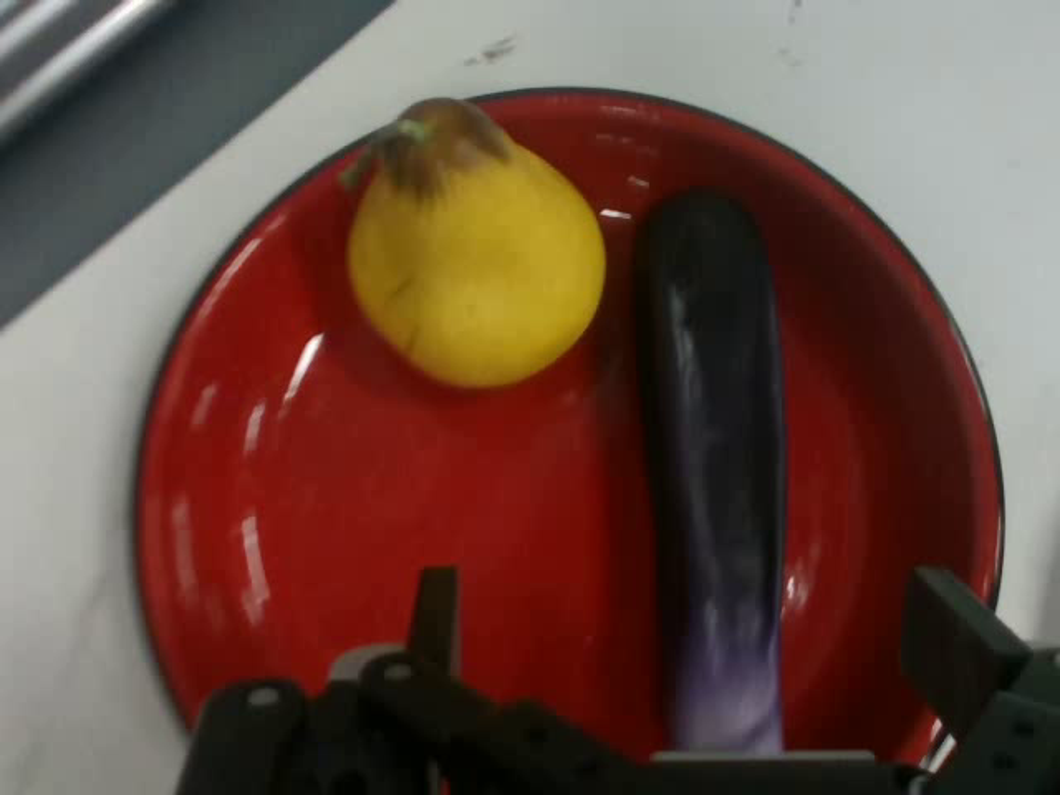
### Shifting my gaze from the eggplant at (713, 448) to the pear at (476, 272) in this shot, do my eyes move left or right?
left

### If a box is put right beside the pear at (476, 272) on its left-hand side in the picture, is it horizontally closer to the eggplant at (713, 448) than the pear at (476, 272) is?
no

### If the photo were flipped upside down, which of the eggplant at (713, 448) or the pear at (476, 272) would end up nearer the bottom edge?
the pear

